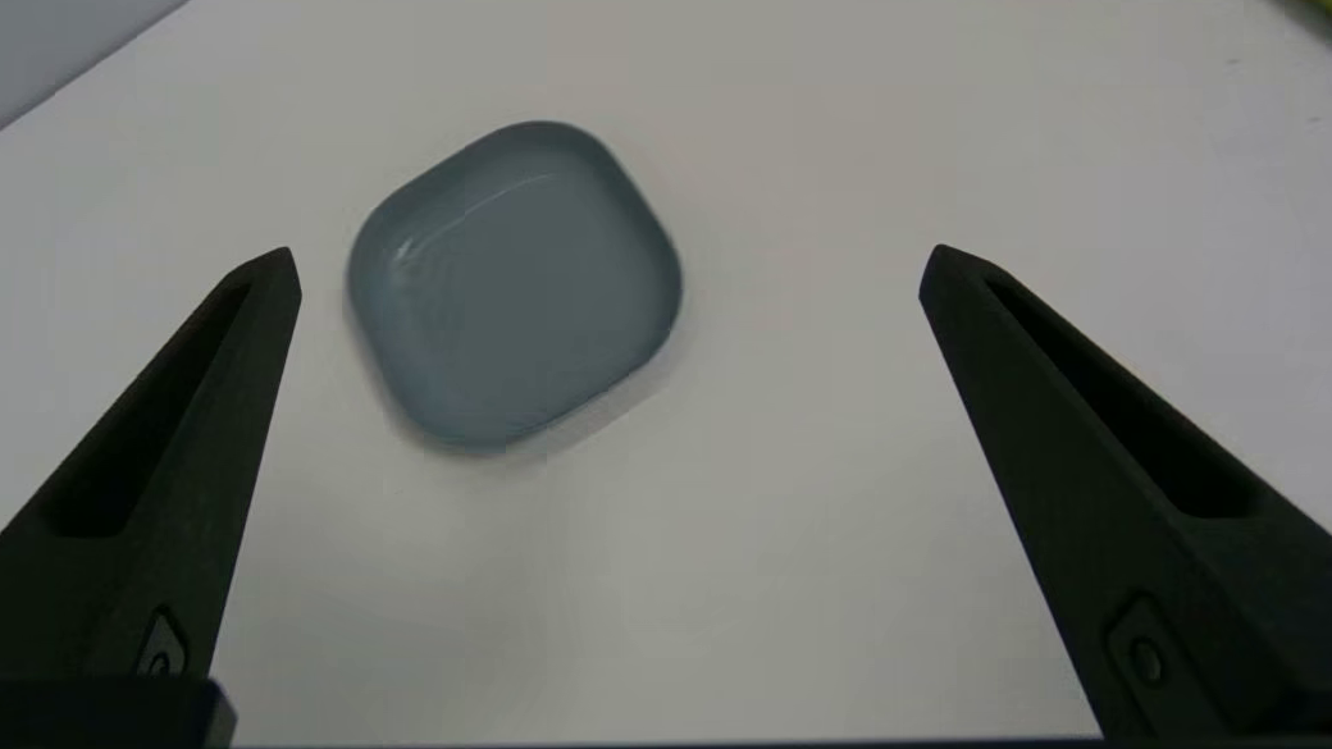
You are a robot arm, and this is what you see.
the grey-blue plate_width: 137 millimetres
